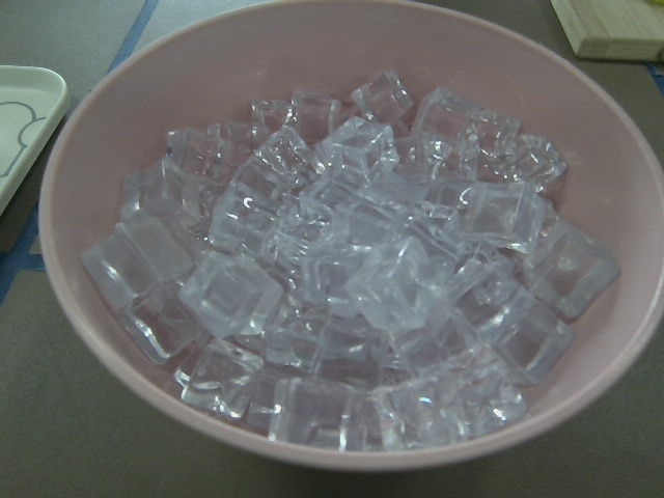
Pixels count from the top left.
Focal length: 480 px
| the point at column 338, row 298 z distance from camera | 170 mm |
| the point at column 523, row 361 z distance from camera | 156 mm |
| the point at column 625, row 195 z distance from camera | 173 mm |
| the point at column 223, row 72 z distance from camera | 215 mm |
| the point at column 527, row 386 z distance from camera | 149 mm |
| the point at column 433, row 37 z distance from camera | 219 mm |
